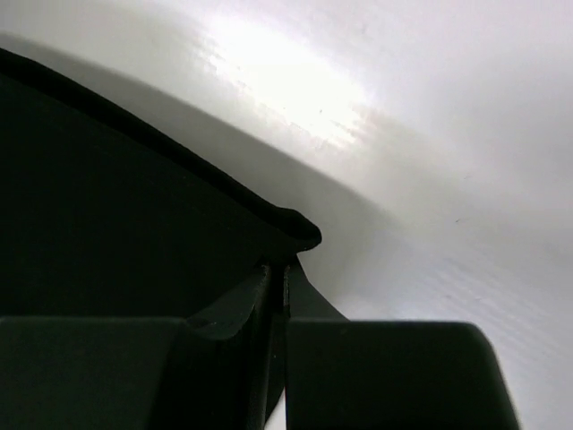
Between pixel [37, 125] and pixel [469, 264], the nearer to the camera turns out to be pixel [469, 264].
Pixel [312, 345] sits 32 millimetres from the camera.
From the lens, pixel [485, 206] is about 166 millimetres away.
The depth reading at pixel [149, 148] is 195 millimetres.
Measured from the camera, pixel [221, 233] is 190 millimetres away.
